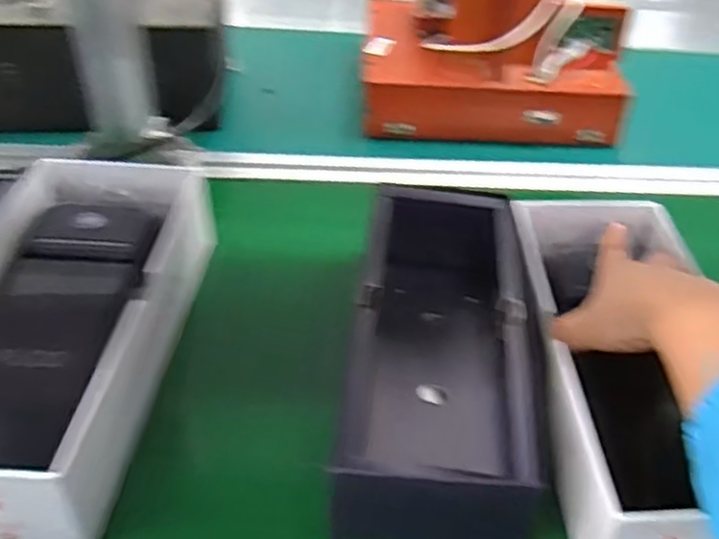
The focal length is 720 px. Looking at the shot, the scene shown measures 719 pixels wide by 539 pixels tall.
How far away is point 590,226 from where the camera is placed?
521 mm

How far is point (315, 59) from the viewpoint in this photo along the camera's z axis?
794 mm

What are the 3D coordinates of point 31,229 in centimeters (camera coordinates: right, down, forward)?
(-22.8, -3.0, 54.1)

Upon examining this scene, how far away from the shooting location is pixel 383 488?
408 mm

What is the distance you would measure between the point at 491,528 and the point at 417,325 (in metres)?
0.156

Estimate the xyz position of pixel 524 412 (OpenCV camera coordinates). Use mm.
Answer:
(99, 84, 427)

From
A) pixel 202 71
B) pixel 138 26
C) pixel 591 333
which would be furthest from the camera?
pixel 202 71

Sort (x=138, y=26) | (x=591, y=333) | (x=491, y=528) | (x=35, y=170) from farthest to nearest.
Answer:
(x=138, y=26)
(x=35, y=170)
(x=591, y=333)
(x=491, y=528)

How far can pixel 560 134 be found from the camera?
72.0cm

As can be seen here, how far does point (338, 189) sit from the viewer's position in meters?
0.667

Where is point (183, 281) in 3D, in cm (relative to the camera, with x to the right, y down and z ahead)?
(-12.7, 0.7, 55.7)

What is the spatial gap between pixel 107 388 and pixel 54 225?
0.164 m

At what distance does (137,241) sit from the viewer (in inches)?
21.21

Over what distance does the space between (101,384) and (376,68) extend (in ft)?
1.401

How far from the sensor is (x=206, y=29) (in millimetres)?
683

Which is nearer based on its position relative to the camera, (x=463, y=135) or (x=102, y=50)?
(x=102, y=50)

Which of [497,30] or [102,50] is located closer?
[102,50]

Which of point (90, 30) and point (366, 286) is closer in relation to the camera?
point (366, 286)

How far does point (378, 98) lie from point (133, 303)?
353mm

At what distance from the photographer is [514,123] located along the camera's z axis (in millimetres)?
719

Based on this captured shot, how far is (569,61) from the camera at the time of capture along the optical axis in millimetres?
699

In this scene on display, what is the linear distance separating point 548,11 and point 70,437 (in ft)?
1.792

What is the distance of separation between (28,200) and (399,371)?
29.5cm
